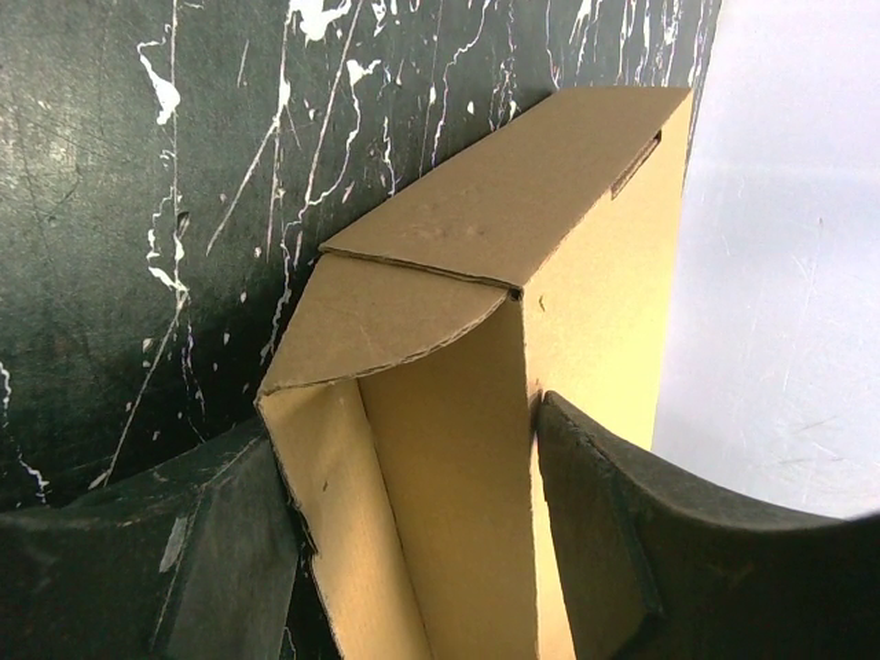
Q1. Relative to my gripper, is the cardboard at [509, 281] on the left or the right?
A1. Right

